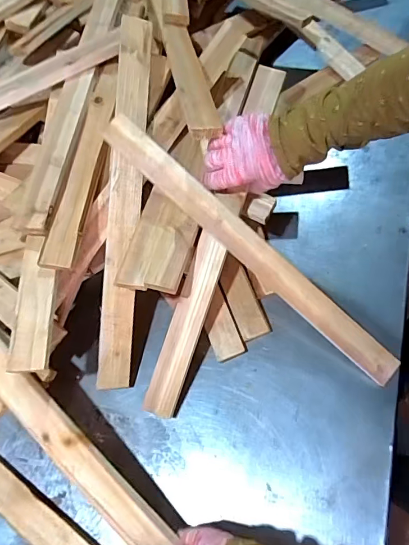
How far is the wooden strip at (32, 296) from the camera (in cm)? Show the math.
Endpoints: (43, 236), (25, 372)
Physical span ≈ 15.8 cm
Span in the image = √((43 - 25)² + (372 - 236)²) = 137 px
Focal length ≈ 420 px
Distance from the camera = focal length × physical span / span in the image = 420 × 15.8 / 137 = 48.4 cm
